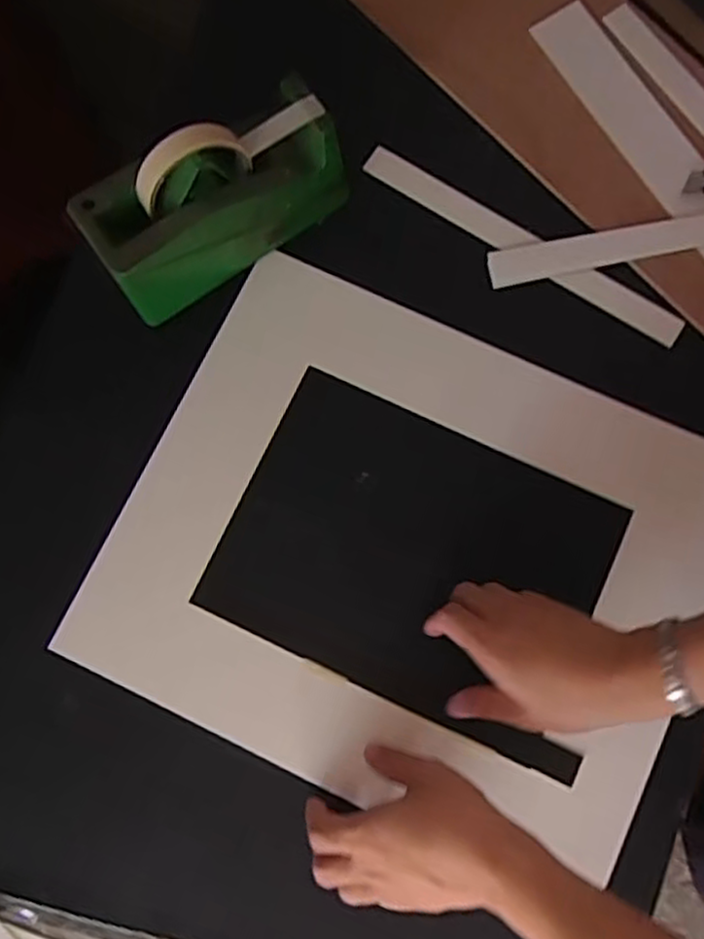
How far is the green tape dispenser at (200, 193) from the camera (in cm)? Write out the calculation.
Opposite edges: (105, 269), (333, 121)
Real size ≈ 20.9 cm
Size in the image = √((333 − 105)² + (269 − 121)²) = 272 px
Focal length ≈ 730 px
Distance = focal length × real size ÷ size in the image = 730 × 20.9 ÷ 272 = 56.1 cm
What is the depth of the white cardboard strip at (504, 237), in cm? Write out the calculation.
Opposite edges: (367, 158), (678, 335)
Real size ≈ 30.2 cm
Size in the image = √((678 − 367)² + (335 − 158)²) = 358 px
Distance = focal length × real size ÷ size in the image = 730 × 30.2 ÷ 358 = 61.6 cm
